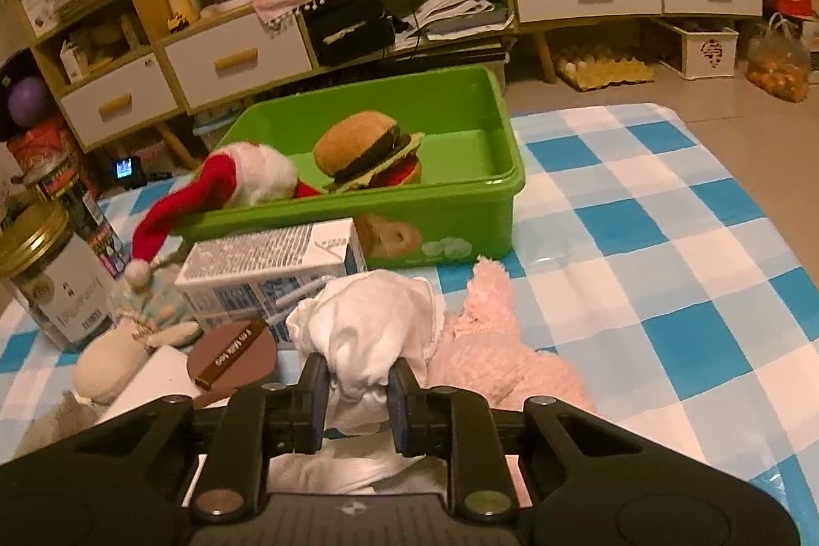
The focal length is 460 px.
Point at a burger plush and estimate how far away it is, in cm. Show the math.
Position in the image: (364, 151)
Edges: (314, 156), (419, 143)
Span in pixels = sqrt((419 - 314)^2 + (156 - 143)^2) = 106 px
Real span ≈ 7.8 cm
Depth = focal length * real span / span in pixels = 460 * 7.8 / 106 = 33.8 cm
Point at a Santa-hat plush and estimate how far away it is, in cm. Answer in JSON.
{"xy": [241, 173], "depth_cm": 30.7}
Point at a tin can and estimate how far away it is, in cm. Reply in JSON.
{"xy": [40, 259], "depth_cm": 28.5}
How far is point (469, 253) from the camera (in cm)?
28.9
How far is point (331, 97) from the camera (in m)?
0.431
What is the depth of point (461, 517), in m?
0.055
